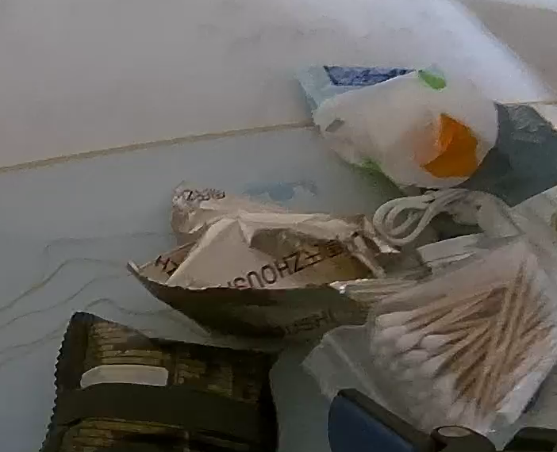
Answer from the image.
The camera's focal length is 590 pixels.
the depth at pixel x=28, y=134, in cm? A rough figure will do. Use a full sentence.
As far as I can tell, pixel x=28, y=134 is 26 centimeters from the camera.
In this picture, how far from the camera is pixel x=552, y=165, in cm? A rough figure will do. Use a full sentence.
The distance between the lens and pixel x=552, y=165 is 22 centimeters.
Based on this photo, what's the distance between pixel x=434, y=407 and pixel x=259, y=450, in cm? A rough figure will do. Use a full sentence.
Measured point to point, pixel x=434, y=407 and pixel x=259, y=450 are 6 centimeters apart.
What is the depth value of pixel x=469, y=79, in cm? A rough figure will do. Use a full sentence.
The scene depth at pixel x=469, y=79 is 37 centimeters.
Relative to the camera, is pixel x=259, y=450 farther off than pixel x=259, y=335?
Nope
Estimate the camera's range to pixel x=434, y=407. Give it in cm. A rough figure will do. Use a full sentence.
Relative to the camera, pixel x=434, y=407 sits at a depth of 18 centimeters.
